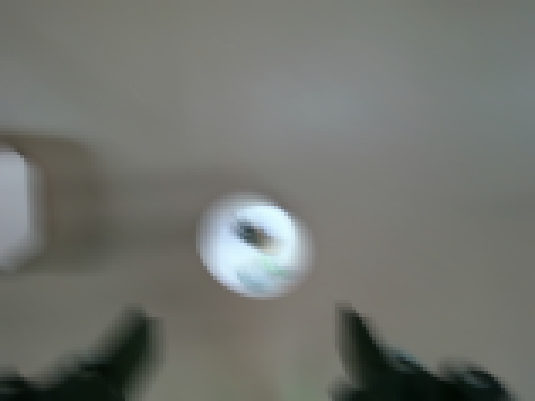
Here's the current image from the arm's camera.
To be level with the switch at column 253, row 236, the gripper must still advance 16.8 inches.
